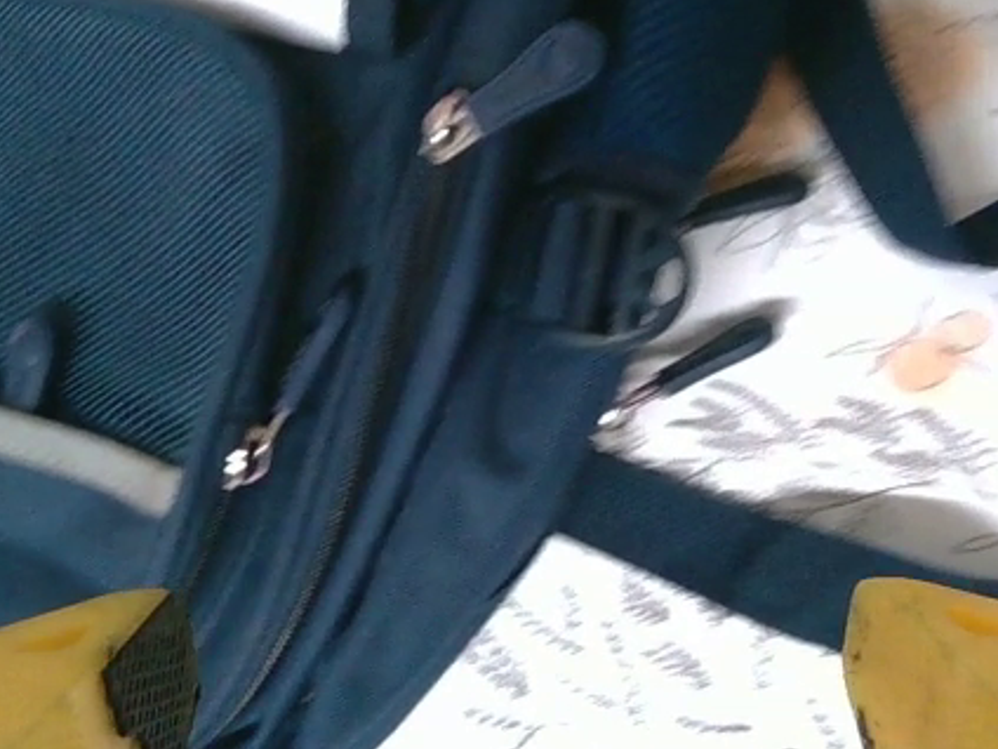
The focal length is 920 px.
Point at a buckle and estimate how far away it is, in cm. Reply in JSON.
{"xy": [601, 253], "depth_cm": 18.1}
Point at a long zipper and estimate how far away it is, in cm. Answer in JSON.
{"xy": [559, 64], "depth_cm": 17.1}
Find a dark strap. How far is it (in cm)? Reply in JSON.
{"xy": [784, 573], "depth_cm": 20.2}
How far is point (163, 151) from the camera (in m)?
0.197
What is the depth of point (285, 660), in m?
0.196
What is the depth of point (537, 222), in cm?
18.8
